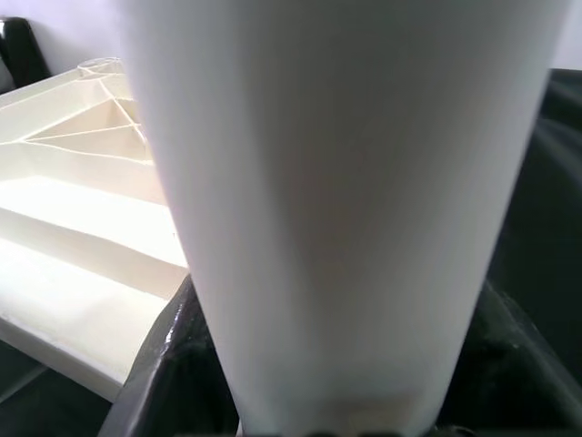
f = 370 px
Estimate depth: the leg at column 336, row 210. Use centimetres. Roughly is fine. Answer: ~5 centimeters
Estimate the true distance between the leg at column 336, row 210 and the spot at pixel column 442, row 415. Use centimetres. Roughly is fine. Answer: ~4 centimeters
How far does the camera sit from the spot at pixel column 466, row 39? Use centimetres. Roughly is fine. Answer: ~4 centimeters
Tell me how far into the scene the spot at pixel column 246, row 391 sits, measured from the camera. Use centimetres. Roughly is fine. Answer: ~6 centimeters
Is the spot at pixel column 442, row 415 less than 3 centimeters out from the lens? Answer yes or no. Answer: no
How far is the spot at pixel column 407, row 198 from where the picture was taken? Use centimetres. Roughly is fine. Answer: ~5 centimeters
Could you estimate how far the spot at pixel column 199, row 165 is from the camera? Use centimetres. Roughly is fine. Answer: ~5 centimeters
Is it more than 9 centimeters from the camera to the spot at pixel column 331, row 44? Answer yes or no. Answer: no
